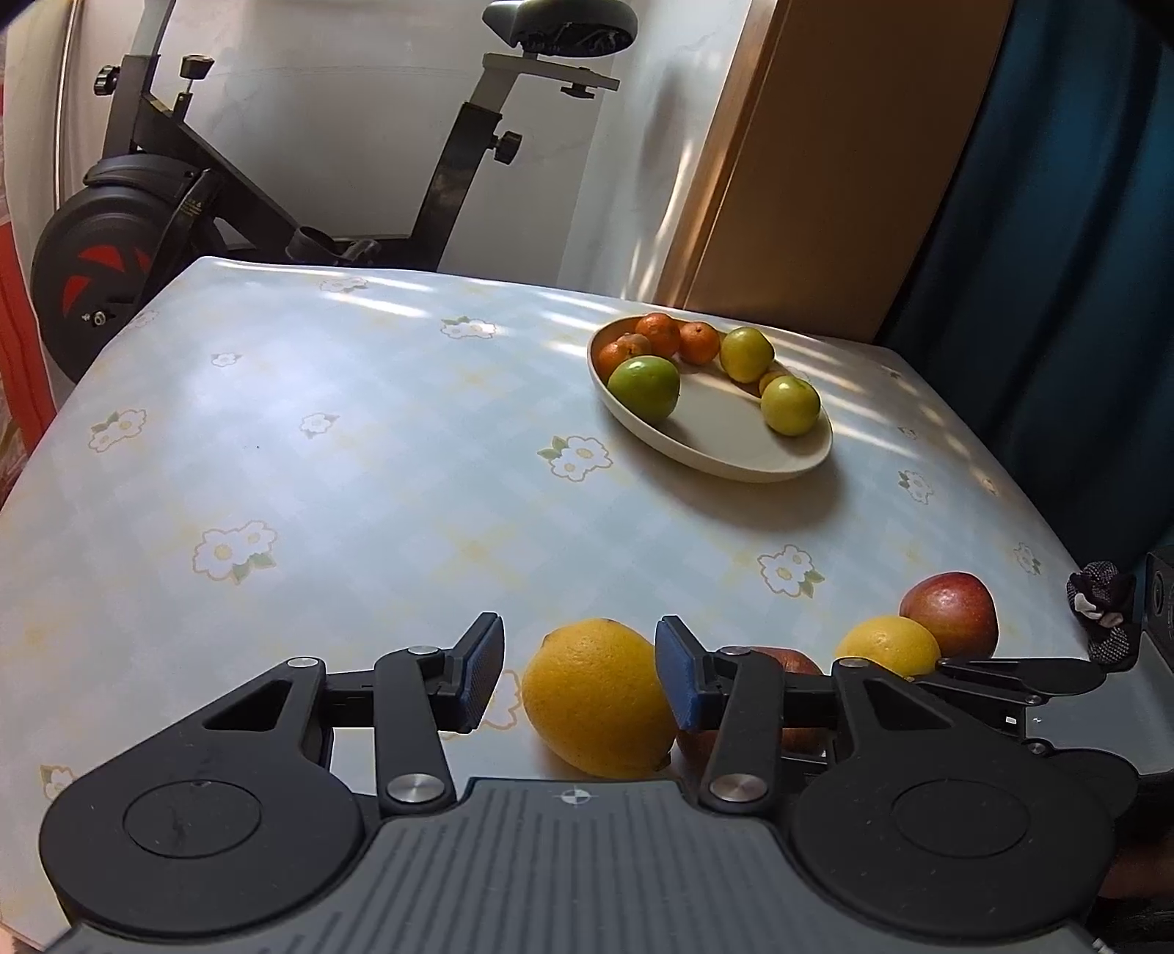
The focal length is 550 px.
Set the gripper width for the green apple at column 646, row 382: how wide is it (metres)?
~0.045 metres
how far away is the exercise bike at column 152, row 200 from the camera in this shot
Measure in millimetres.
~571 millimetres
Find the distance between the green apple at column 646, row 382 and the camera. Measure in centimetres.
~34.9 centimetres
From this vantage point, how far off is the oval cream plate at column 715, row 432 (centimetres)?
~38.8 centimetres
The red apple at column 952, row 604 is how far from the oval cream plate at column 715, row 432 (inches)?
~8.1 inches
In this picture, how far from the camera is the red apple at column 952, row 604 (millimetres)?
~253 millimetres
